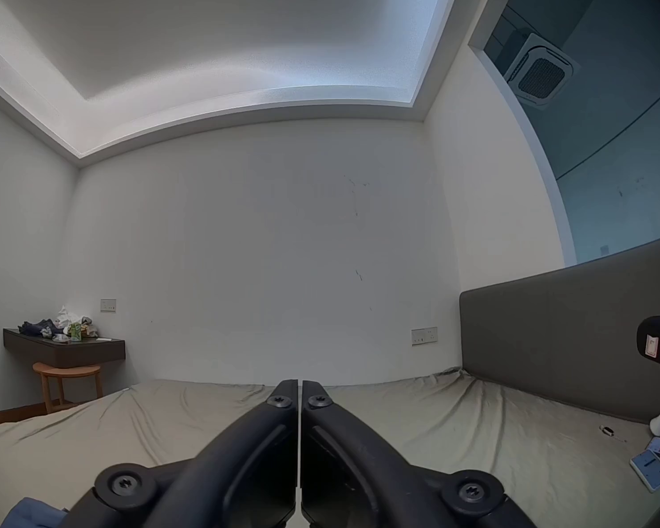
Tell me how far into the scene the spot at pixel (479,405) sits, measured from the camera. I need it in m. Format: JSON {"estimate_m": 0.828}
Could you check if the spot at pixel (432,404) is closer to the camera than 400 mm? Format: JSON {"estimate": false}
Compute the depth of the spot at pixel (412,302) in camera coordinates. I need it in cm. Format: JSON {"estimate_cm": 150.7}
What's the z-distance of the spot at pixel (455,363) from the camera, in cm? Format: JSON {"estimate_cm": 143.8}
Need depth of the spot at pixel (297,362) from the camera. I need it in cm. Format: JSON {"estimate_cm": 139.0}
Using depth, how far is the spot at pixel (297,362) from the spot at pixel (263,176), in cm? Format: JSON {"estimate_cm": 122.9}
